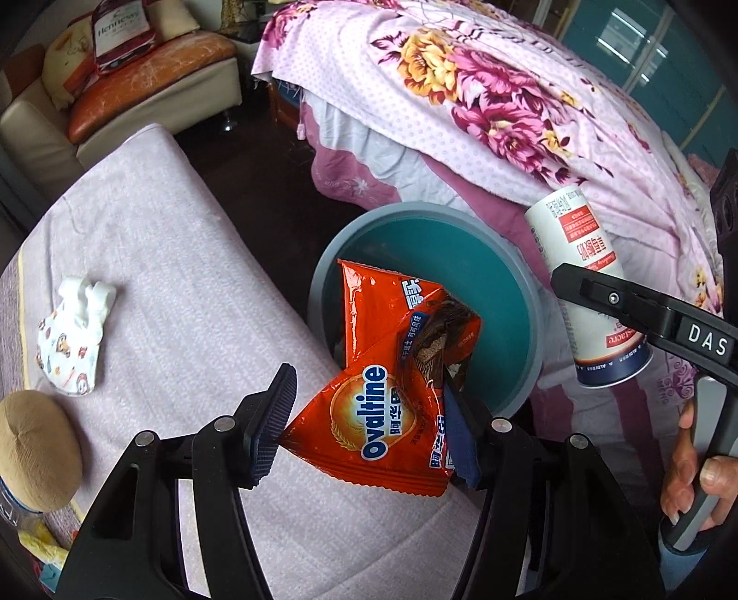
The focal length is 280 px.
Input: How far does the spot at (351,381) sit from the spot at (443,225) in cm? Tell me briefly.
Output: About 25.2 centimeters.
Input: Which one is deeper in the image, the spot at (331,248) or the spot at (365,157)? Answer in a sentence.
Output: I think the spot at (365,157).
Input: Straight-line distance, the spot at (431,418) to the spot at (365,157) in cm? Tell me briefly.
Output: Somewhere around 49.1 centimeters.
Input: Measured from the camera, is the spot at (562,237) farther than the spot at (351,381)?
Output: Yes.
